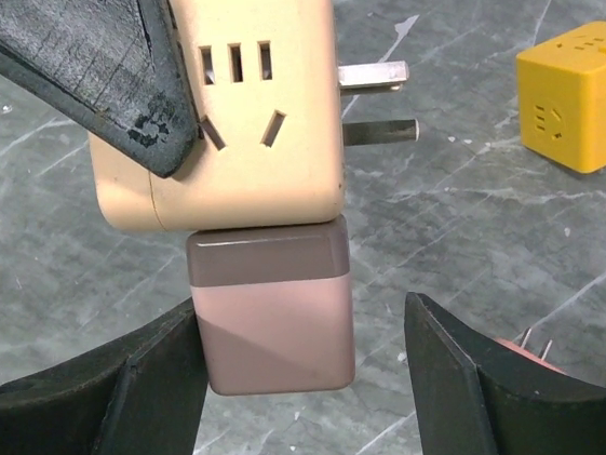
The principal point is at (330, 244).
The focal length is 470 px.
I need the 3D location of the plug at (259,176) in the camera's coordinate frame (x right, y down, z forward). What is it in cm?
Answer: (-1.6, -1.5, 10.4)
